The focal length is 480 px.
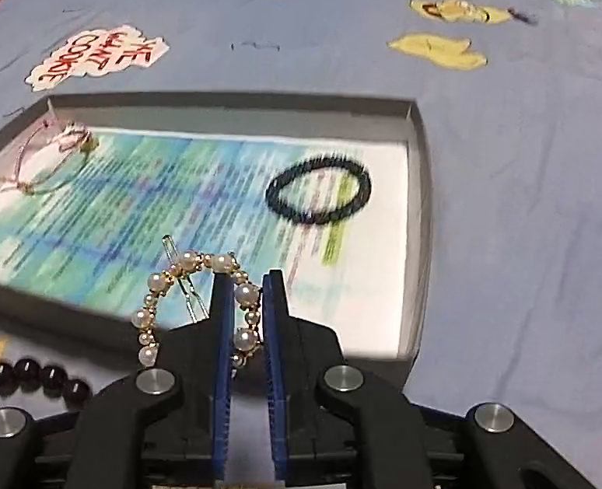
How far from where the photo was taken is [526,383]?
0.190 meters

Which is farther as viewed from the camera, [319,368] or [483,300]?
[483,300]

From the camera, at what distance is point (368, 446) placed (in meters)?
0.070

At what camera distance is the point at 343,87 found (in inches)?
14.95

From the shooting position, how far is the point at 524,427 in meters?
0.072

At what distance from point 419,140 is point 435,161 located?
3.7cm

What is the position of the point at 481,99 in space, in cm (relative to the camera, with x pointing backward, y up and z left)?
(-36.1, 11.4, -15.2)

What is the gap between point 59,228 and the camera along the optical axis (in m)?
0.270

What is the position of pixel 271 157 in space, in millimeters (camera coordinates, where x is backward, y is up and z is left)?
(-313, 57, 19)

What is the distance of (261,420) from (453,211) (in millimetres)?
161

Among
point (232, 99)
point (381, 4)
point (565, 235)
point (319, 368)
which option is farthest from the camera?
point (381, 4)

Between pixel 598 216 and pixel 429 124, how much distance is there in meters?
0.141

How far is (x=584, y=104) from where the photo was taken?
1.156 ft

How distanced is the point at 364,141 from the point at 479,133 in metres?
0.090

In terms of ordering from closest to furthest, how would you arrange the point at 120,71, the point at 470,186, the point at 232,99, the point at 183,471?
the point at 183,471 → the point at 470,186 → the point at 232,99 → the point at 120,71

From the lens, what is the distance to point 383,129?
30.9 centimetres

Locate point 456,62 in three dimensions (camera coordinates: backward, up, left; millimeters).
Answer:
(-409, 164, -149)

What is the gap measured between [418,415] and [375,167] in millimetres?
235

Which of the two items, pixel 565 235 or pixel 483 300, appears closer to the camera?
pixel 483 300

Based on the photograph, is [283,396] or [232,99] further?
[232,99]

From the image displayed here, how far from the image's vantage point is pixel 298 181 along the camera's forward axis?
0.963ft

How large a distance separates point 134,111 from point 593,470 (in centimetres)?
36.5

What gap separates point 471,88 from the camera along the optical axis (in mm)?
373
